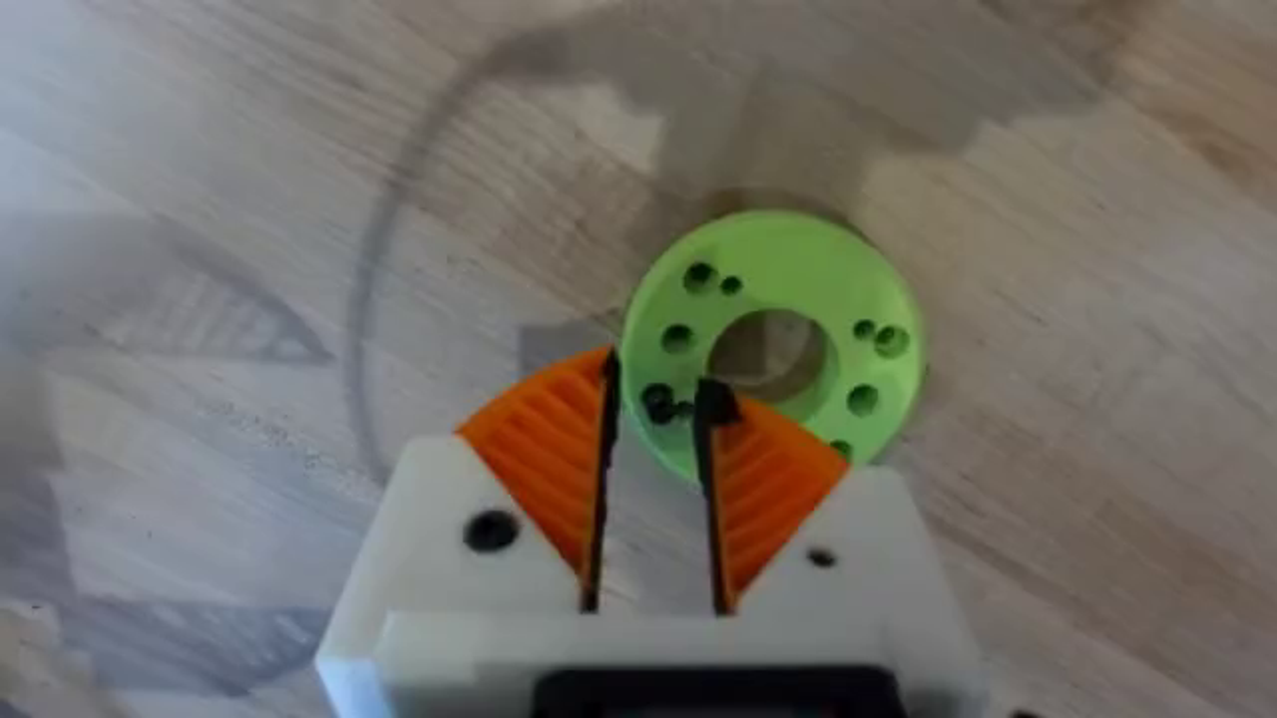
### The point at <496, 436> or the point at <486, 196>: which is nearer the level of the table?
point at <486, 196>

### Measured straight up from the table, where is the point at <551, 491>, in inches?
4.2

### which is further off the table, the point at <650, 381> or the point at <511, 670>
point at <511, 670>

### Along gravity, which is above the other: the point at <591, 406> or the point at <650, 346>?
point at <591, 406>

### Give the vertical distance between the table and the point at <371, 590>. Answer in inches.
5.2

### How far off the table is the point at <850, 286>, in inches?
1.9

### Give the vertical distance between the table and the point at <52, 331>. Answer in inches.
0.0

